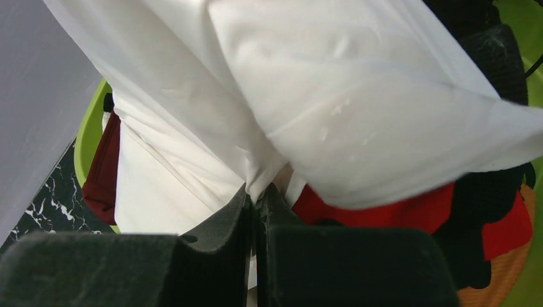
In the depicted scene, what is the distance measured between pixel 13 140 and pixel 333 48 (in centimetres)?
42.8

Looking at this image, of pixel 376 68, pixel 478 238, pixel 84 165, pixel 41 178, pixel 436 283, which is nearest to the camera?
pixel 436 283

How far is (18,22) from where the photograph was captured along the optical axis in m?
0.30

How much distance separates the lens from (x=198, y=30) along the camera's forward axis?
0.13 meters

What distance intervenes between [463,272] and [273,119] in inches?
4.90

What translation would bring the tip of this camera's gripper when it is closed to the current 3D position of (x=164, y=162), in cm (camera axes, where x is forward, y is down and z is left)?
(0.9, -1.4, 5.3)

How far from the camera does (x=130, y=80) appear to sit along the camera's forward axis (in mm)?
153

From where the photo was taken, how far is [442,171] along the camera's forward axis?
0.12 m

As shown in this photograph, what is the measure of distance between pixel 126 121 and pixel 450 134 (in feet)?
0.57

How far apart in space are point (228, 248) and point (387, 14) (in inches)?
4.39

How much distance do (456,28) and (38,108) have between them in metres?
0.45

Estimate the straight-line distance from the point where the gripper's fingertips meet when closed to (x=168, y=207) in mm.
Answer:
50

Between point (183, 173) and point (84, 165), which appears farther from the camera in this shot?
point (84, 165)

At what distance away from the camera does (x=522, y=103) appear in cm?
10.7

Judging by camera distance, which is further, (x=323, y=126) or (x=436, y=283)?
(x=323, y=126)

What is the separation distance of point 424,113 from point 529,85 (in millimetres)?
149

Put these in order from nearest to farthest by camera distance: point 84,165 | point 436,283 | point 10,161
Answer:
point 436,283 → point 84,165 → point 10,161

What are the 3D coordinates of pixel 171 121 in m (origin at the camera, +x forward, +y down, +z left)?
(0.151, -0.019, 0.055)

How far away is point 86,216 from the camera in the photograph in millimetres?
338

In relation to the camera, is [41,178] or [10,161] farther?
[41,178]

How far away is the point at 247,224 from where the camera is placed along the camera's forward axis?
0.11 metres

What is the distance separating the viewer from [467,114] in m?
0.11

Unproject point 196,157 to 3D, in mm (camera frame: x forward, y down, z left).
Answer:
(148, 1, 40)

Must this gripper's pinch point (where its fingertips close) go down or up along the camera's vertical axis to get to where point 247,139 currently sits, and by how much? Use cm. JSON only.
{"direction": "up", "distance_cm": 2.5}

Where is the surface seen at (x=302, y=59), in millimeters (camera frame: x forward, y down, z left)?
(122, -43, -13)

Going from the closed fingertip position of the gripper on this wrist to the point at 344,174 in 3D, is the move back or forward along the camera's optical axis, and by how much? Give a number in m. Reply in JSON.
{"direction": "back", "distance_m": 0.021}

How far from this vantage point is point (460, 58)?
0.11 metres
